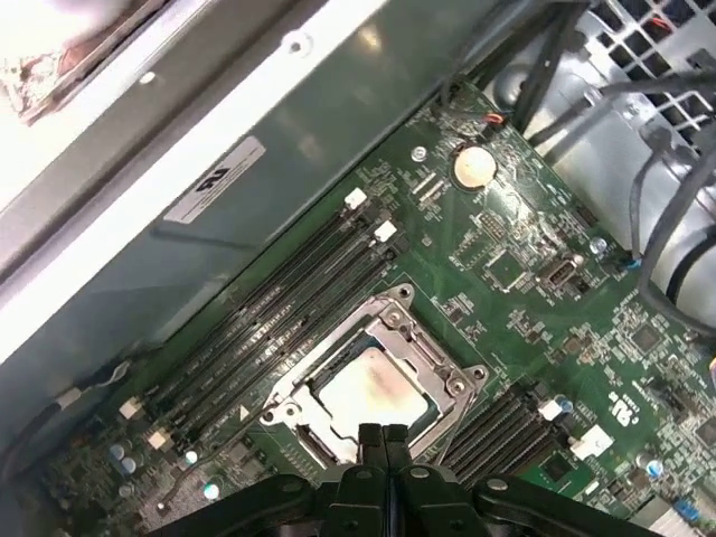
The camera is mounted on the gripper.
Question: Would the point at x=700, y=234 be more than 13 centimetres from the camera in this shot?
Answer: yes

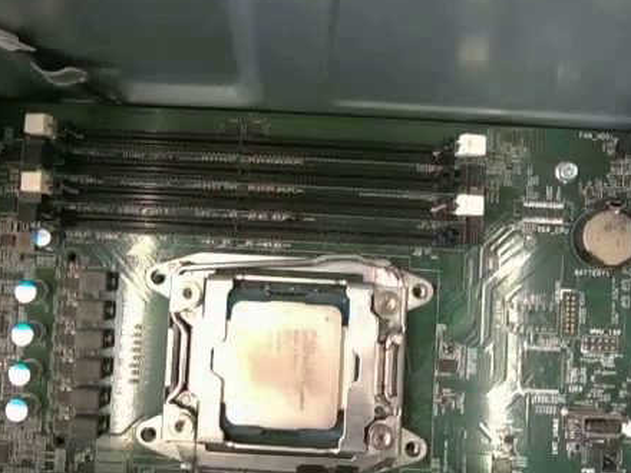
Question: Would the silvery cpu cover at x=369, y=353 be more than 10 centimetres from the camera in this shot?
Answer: yes

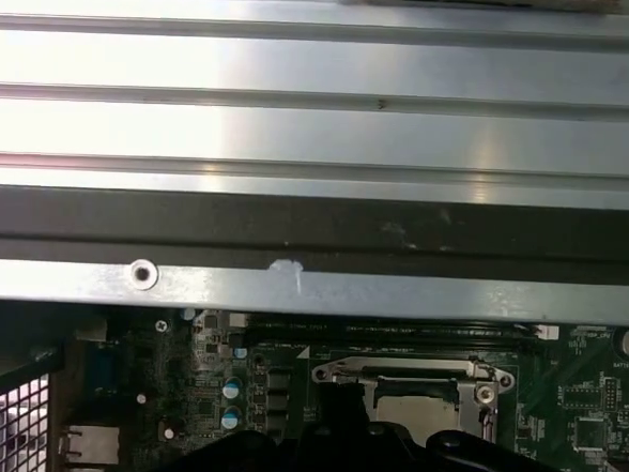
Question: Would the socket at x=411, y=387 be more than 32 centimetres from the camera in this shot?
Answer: no

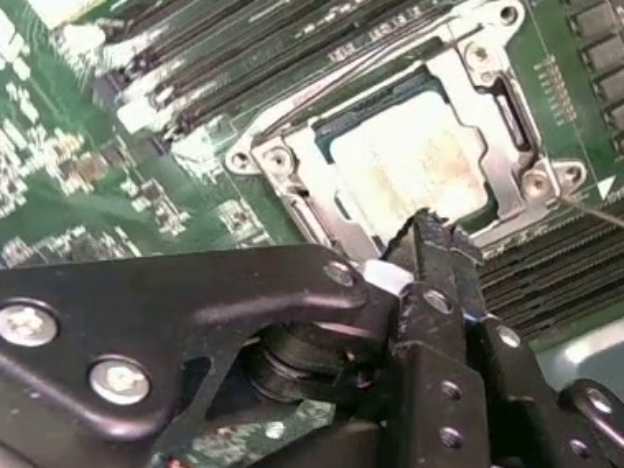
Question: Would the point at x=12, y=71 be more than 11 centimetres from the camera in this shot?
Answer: yes

